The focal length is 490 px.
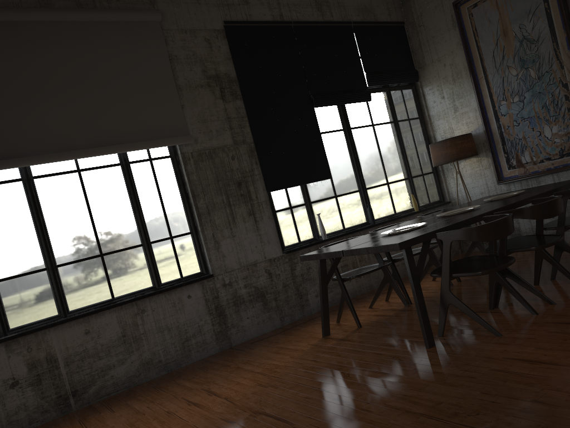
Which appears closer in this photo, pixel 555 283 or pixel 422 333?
pixel 422 333

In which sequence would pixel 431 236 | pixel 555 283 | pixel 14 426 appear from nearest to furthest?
pixel 431 236, pixel 14 426, pixel 555 283

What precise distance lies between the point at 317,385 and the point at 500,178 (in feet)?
18.5

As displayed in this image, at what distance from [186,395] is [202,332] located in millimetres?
1415

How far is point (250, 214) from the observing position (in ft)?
22.7

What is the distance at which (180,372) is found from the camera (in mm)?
5912

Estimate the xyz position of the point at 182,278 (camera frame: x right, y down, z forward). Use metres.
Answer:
(-1.32, 0.62, 6.37)

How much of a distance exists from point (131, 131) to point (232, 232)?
183 cm

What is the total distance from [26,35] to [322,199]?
4.46 meters

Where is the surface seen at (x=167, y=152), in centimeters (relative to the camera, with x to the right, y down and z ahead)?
(-154, -102, 647)

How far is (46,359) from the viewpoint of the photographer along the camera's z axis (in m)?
5.35

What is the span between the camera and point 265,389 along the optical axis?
14.8ft

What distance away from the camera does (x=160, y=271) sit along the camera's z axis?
20.4 feet

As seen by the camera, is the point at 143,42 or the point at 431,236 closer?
the point at 431,236

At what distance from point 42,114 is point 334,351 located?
418 cm

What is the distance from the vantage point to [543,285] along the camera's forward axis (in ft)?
18.3

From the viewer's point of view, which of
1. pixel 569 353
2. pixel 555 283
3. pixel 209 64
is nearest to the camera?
pixel 569 353

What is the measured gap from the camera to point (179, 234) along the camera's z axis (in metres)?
6.42

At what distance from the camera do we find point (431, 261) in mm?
6905

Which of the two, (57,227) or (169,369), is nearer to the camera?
(57,227)

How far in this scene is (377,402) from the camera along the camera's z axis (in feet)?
11.9

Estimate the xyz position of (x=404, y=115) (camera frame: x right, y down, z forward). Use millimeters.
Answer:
(2177, -2082, 8952)

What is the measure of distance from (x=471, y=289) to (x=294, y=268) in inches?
95.6
